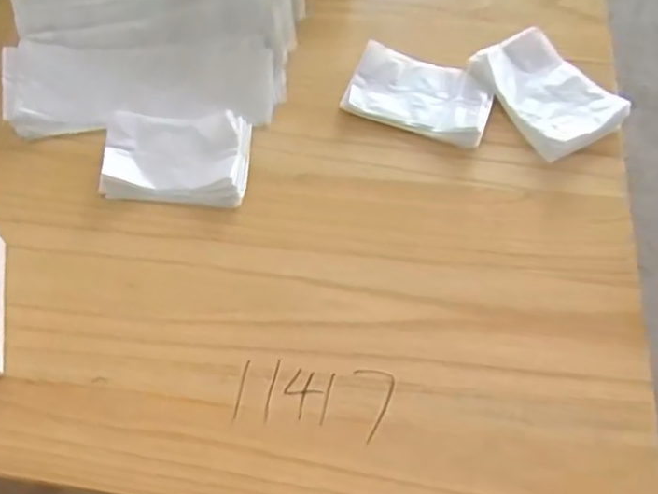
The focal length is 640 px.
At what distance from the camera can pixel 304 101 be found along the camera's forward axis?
62.3 centimetres

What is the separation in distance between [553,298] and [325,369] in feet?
0.626

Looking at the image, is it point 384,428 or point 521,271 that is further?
point 521,271

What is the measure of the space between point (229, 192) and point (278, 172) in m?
0.052

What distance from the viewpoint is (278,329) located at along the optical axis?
0.521m

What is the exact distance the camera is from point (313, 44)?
65.4 cm

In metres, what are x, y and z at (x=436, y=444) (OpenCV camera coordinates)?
(0.077, 0.146, 0.493)

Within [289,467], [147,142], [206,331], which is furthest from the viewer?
[147,142]

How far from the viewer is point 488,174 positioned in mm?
601

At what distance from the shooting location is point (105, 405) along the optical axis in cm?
47.8

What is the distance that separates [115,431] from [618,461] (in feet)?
1.197

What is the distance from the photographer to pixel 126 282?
1.736 ft

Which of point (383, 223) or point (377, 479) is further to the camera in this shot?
point (383, 223)

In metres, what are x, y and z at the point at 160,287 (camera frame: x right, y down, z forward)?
(-0.143, 0.034, 0.530)

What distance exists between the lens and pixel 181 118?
1.964 feet

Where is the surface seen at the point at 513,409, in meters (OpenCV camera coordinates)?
(0.135, 0.122, 0.509)

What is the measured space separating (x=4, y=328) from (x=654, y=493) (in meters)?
0.498

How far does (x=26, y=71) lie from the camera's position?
22.58 inches

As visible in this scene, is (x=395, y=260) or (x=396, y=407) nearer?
(x=396, y=407)

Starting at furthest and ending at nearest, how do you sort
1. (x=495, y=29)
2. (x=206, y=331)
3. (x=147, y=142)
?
1. (x=495, y=29)
2. (x=147, y=142)
3. (x=206, y=331)

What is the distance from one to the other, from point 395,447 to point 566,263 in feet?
0.679

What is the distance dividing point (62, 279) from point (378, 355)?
10.67 inches

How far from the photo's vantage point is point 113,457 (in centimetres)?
46.0
